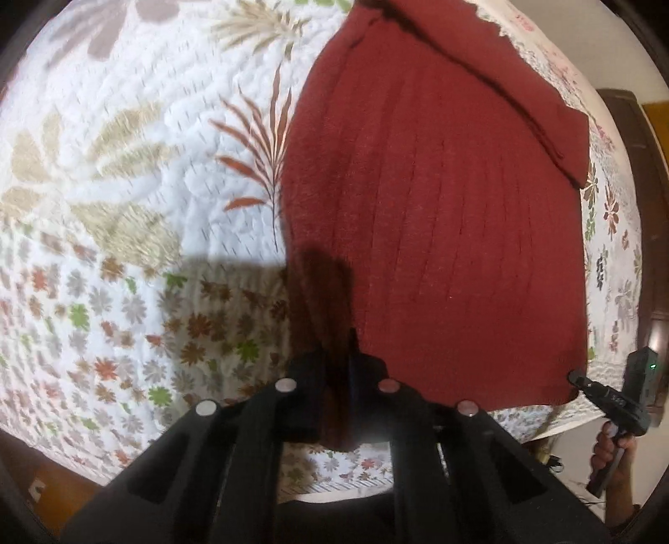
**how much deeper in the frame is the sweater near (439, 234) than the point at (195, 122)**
Approximately 3.5 cm

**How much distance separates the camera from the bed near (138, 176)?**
Approximately 9.2 cm

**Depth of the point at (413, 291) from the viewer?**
Approximately 13.0 cm

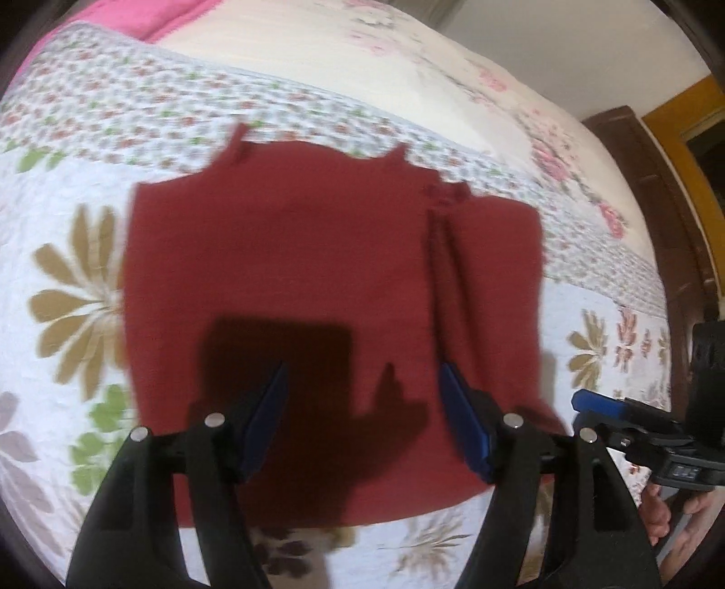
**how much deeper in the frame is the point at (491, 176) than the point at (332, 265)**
Approximately 12.3 cm

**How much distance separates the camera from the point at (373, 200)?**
Approximately 21.8 cm

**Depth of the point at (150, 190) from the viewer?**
Approximately 14.0 cm

